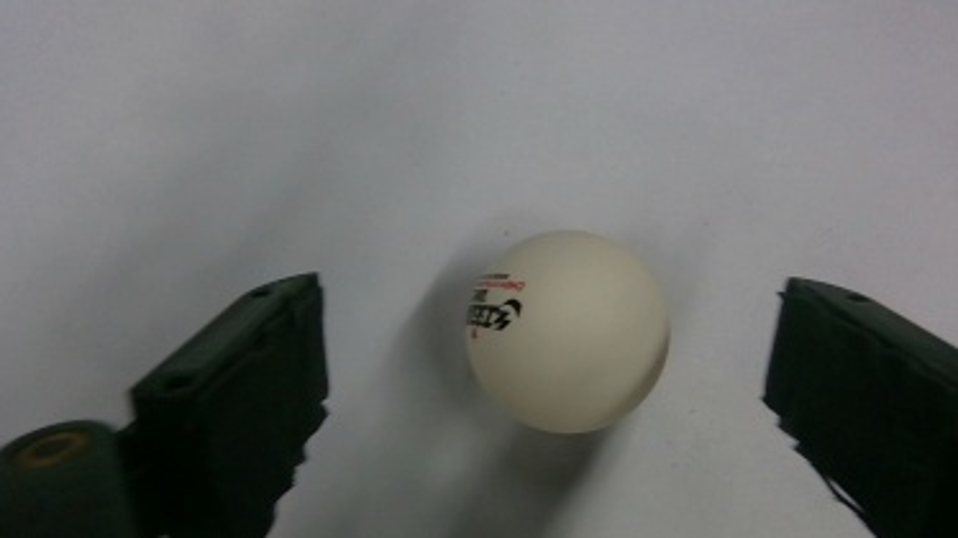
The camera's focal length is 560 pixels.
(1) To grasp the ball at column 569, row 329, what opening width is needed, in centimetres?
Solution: Approximately 3.8 cm.
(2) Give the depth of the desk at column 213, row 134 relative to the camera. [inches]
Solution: That's 5.1 in.
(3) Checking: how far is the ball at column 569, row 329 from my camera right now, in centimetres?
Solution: Roughly 9.5 cm from the viewpoint.
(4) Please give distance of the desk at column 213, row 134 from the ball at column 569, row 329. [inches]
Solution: Just about 3.8 in.
